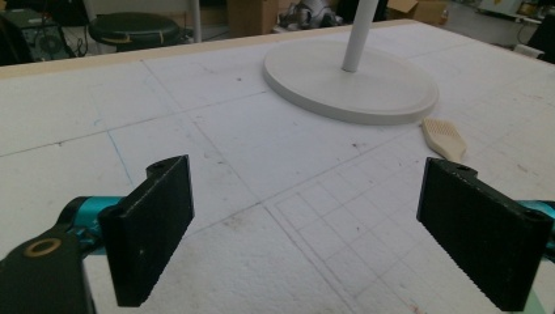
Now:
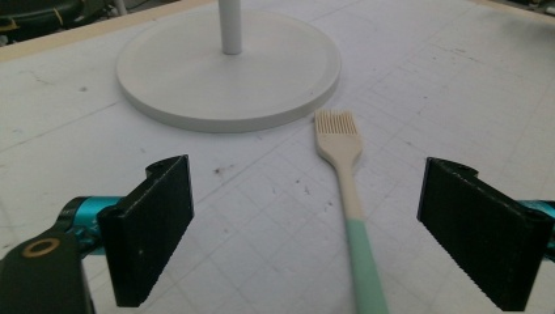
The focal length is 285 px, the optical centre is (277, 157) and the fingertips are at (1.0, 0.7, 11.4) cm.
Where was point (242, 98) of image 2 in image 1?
[365, 101]
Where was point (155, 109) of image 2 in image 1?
[301, 96]
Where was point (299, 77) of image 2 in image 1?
[406, 94]
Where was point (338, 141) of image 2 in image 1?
[446, 140]
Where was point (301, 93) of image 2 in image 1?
[411, 104]
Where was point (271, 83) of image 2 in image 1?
[385, 94]
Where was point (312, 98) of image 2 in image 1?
[420, 109]
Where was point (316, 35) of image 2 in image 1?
[414, 68]
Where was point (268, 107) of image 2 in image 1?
[388, 110]
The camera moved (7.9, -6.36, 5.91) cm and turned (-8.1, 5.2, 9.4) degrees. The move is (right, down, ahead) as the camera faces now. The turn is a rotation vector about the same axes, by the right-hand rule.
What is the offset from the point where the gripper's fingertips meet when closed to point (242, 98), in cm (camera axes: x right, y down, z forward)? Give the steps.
Same point in image 1: (365, 101)
Lens distortion: small
Corrected for the turn = (365, 101) rotated by (8.1, -5.2, -9.4) degrees = (327, 48)
Disparity in x = 327 - 242 = 85 px
Pixels from centre = 327 - 277 = 50 px
Depth = (focal length * move right - pixels from centre * move ahead) / disparity = (285 * 7.9 - 50 * 5.91) / 85 = (2251.5 - 295.5) / 85 = 1956 / 85 = 23.0 cm
Right of the camera = (x - centre x) * depth / focal length = (242 - 277) * 23.0 / 285 = -2.8 cm
Down from the camera = (y - centre y) * depth / focal length = (98 - 157) * 23.0 / 285 = -4.8 cm
Offset = (right, down, depth) - fingertips = (-2.8, -4.8, 23.0) - (1.0, 0.7, 11.4) = (-3.8, -5.5, 11.6) cm
Between the fingers? no
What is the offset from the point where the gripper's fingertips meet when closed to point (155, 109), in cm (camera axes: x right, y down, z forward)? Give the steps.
Same point in image 1: (301, 96)
Lens distortion: small
Corrected for the turn = (301, 96) rotated by (8.1, -5.2, -9.4) degrees = (262, 51)
Disparity in x = 262 - 155 = 107 px
Pixels from centre = 262 - 277 = -15 px
Depth = (focal length * move right - pixels from centre * move ahead) / disparity = (285 * 7.9 - (-15) * 5.91) / 107 = (2251.5 - (-88.65)) / 107 = 2340.15 / 107 = 21.9 cm
Right of the camera = (x - centre x) * depth / focal length = (155 - 277) * 21.9 / 285 = -9.4 cm
Down from the camera = (y - centre y) * depth / focal length = (109 - 157) * 21.9 / 285 = -3.7 cm
Offset = (right, down, depth) - fingertips = (-9.4, -3.7, 21.9) - (1.0, 0.7, 11.4) = (-10.4, -4.4, 10.5) cm
Between the fingers? no
